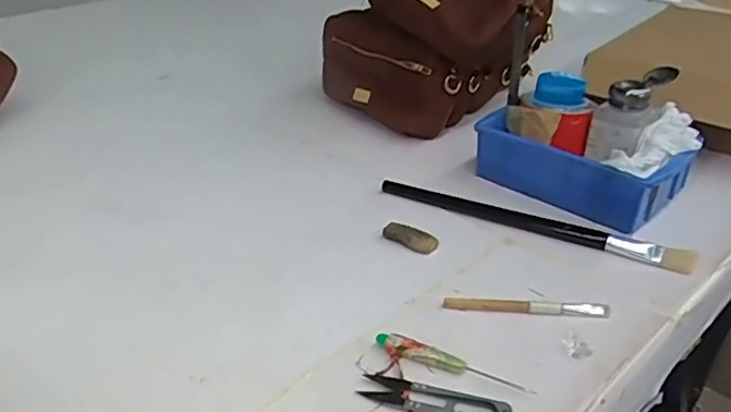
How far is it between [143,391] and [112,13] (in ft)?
2.206

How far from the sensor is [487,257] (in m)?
0.567

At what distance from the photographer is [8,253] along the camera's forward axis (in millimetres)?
600

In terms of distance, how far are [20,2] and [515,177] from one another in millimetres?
1418

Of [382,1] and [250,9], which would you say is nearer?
[382,1]

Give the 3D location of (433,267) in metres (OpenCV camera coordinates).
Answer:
(0.060, 0.055, 0.554)

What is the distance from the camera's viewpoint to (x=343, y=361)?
458 millimetres

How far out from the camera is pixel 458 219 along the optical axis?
0.610 m

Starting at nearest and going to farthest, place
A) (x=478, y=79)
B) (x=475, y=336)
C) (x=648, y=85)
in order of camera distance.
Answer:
1. (x=475, y=336)
2. (x=648, y=85)
3. (x=478, y=79)

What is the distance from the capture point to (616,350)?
457mm

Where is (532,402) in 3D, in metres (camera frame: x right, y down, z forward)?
(0.112, 0.132, 0.417)

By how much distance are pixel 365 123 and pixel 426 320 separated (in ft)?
1.288

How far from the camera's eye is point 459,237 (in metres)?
0.582

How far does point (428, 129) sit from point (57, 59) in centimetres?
51.7

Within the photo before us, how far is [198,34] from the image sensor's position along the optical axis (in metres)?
0.910

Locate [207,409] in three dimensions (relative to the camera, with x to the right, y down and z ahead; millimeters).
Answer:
(-107, 138, 425)

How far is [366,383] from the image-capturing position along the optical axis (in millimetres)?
434

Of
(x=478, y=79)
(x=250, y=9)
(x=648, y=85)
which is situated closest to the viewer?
(x=648, y=85)

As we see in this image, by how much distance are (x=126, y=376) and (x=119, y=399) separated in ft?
0.078

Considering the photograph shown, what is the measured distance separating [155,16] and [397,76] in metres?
0.399

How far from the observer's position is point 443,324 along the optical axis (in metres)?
0.487

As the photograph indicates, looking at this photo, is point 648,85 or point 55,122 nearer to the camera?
point 648,85

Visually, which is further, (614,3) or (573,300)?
(614,3)
